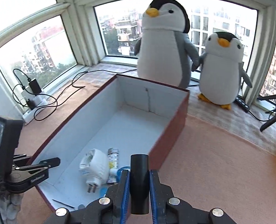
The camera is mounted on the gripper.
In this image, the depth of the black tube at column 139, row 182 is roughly 10.0 centimeters.
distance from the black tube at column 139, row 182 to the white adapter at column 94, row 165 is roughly 15.2 centimeters
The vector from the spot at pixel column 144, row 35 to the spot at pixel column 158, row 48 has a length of 6.3 centimeters.
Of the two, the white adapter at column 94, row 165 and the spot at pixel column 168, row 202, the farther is the white adapter at column 94, row 165.
